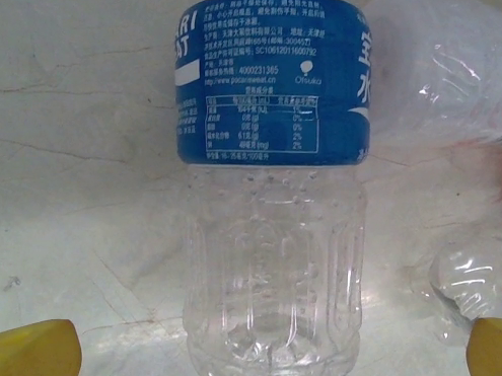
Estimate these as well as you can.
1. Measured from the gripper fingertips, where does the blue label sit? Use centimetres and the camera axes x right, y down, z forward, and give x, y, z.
(0.0, -6.5, 1.0)
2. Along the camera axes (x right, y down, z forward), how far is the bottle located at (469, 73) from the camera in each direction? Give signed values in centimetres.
(6.3, -3.7, 12.5)
